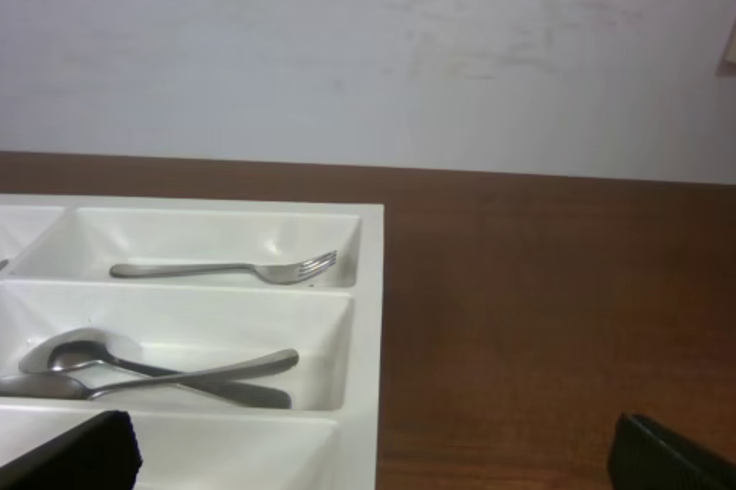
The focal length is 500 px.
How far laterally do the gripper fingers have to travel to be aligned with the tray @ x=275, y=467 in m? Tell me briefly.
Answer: About 0.048 m left, I think.
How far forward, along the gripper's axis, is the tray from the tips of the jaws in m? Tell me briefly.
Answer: Roughly 0.111 m.
